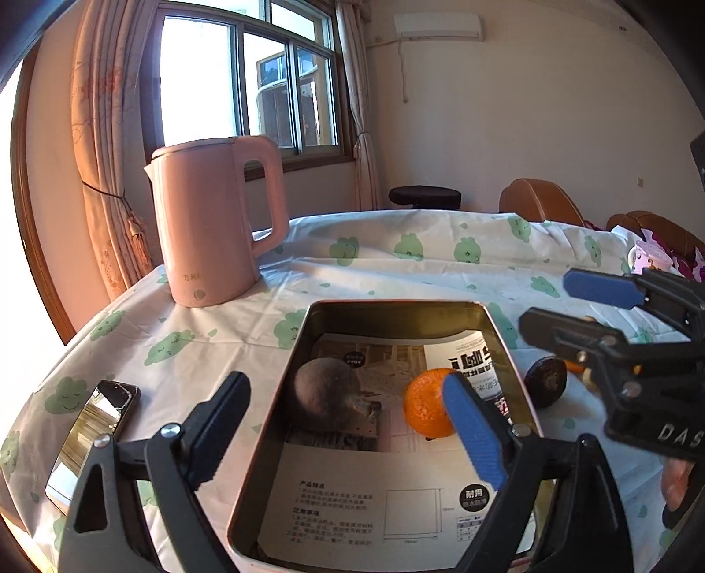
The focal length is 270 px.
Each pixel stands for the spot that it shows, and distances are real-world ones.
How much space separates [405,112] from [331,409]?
2658 mm

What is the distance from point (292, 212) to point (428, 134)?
1533 millimetres

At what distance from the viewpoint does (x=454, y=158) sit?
80.76 inches

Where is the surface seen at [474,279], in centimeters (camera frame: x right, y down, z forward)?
(17.5, -3.0, 33.3)

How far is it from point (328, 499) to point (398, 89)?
2.78 meters

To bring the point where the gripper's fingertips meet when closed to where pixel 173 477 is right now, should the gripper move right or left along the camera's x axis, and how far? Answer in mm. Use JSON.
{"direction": "left", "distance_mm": 45}

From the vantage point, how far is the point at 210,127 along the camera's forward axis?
1004mm

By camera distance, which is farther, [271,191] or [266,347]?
[271,191]

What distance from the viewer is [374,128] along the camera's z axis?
2.12 metres

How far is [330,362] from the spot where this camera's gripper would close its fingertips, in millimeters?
36

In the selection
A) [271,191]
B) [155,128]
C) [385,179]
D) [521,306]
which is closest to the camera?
[521,306]

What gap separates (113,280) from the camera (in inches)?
24.75

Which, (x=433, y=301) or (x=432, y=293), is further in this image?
(x=432, y=293)

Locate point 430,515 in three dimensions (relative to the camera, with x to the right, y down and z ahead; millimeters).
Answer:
(48, 120, 110)

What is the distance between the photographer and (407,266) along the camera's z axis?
1.188 ft

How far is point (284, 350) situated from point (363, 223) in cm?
25.0

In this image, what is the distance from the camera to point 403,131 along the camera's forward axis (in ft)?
6.91

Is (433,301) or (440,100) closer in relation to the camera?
(433,301)

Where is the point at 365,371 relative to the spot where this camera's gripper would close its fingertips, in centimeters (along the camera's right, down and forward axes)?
(1.7, 2.2, 8.5)

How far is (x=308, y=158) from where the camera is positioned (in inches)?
63.48

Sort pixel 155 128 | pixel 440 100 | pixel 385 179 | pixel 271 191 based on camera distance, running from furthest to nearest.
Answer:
pixel 385 179 → pixel 440 100 → pixel 155 128 → pixel 271 191

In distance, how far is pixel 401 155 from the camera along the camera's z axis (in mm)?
2242

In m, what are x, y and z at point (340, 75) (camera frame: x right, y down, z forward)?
(-0.038, -1.932, 1.698)

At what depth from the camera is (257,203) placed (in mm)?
1312

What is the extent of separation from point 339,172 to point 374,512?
2207mm

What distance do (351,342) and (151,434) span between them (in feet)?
0.65

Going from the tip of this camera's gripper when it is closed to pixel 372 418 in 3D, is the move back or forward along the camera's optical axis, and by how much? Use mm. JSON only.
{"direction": "forward", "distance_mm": 45}
